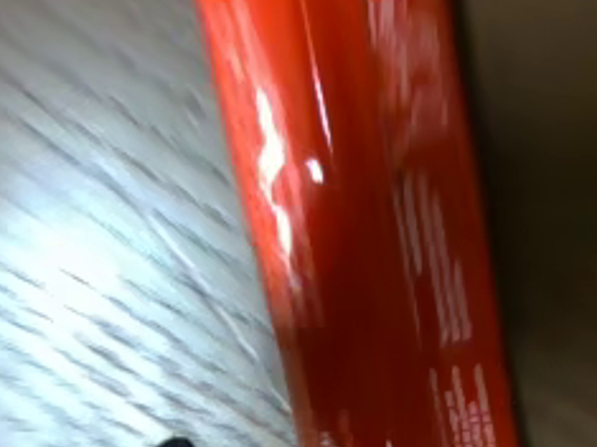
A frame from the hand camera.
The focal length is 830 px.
distance between the point at (87, 125) and the point at (377, 303) (cm) = 4.8
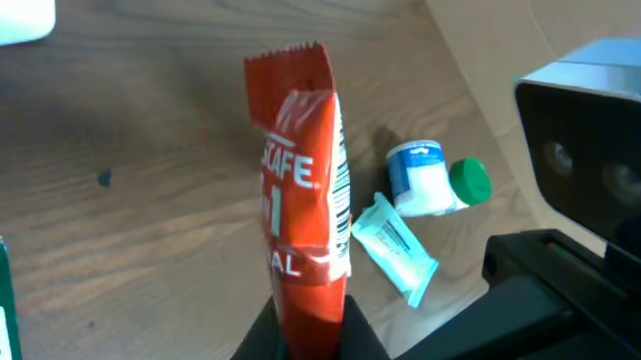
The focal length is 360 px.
distance between the point at (511, 319) and the point at (578, 265) (cm) = 4.3
